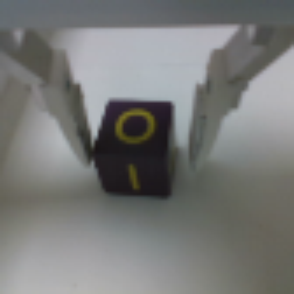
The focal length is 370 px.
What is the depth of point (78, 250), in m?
0.17
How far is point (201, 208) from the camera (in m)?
0.18
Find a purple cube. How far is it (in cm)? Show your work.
Pixel: (134, 152)
Opposite edges: (96, 148), (173, 148)
Size in pixels = 173 − 96 = 77 px
Physical size ≈ 3.9 cm
Distance = focal length × physical size / size in pixels = 370 × 3.9 / 77 = 18.7 cm
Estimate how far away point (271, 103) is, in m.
0.21
